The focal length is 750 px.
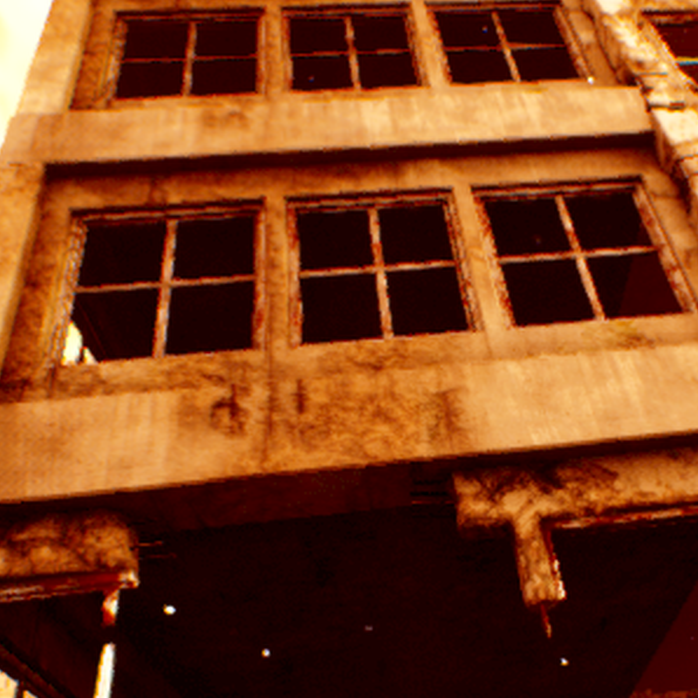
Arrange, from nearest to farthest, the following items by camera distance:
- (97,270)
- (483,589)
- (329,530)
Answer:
(329,530)
(483,589)
(97,270)

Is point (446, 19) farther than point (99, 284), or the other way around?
point (446, 19)

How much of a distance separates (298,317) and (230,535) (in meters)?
1.49

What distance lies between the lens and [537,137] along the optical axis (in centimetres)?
618

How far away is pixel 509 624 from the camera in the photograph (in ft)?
20.5

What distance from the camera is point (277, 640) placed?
6.12 metres

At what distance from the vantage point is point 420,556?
17.4 feet

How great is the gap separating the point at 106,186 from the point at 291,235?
146 cm

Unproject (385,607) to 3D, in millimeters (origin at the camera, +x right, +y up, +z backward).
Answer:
(285, -2094, -5833)

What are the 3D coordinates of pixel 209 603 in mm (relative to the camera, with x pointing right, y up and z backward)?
(-1024, -1904, -5571)

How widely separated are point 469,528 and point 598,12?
18.5ft

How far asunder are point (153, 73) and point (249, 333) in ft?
10.7

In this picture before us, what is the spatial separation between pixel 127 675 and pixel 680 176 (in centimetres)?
571

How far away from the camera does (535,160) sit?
6179 mm

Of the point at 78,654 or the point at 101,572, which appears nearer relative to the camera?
the point at 101,572

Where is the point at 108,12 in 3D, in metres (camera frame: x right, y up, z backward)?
(-2.10, 2.96, -8.26)

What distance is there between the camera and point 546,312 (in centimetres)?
776

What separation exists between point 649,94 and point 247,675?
611cm

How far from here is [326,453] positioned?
4137mm

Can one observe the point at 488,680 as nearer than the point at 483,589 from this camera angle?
No

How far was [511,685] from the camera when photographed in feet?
24.1

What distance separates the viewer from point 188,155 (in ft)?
20.6

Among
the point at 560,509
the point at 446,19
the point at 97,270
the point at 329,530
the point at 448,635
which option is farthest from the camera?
the point at 446,19
